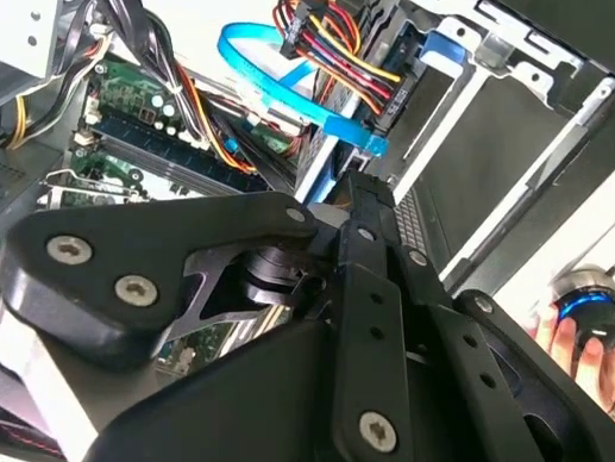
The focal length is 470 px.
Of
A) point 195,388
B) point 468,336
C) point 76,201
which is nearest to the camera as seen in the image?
point 195,388

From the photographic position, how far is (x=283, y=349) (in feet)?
0.258

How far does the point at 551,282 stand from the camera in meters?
0.445

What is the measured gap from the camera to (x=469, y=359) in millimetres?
86

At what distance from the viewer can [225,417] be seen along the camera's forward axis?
0.063 m

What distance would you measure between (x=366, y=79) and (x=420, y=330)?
4.70 inches

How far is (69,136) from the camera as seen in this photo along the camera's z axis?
1.223ft

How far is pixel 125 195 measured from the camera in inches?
15.00

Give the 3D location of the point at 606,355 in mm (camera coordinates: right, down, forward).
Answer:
(281, 117, 429)

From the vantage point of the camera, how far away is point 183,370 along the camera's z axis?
460mm

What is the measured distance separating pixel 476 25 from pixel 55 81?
303mm

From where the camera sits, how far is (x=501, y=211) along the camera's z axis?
206 mm

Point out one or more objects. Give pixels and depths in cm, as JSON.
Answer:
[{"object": "round blue-ringed button", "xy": [583, 301], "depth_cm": 41.7}]

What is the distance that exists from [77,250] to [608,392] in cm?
50.7

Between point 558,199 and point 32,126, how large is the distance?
1.141 ft

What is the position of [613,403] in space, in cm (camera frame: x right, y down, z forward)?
(29.6, 16.7, 44.0)

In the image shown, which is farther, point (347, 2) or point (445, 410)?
point (347, 2)

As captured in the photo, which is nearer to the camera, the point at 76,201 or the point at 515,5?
the point at 515,5
